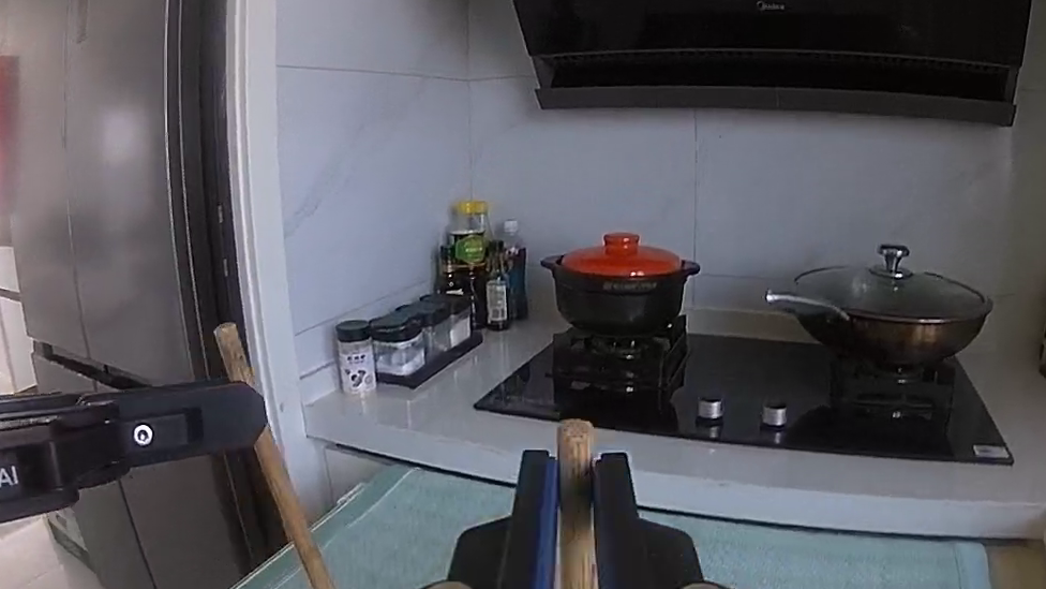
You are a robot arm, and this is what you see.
[request] What is the depth value of the red-lidded pot @ (619, 284)?
a. 11.7 centimeters
b. 48.0 centimeters
c. 97.0 centimeters
d. 23.7 centimeters
[reply] c. 97.0 centimeters
[request] Estimate, in the real 3D scene, the distance from the fridge @ (101, 241) to the red-lidded pot @ (619, 284).
a. 94.2 centimeters
b. 46.1 centimeters
[reply] a. 94.2 centimeters
[request] Do you know how wide the red-lidded pot @ (619, 284) is?
a. 20.2 centimeters
b. 2.9 centimeters
c. 10.5 centimeters
d. 5.5 centimeters
[reply] a. 20.2 centimeters
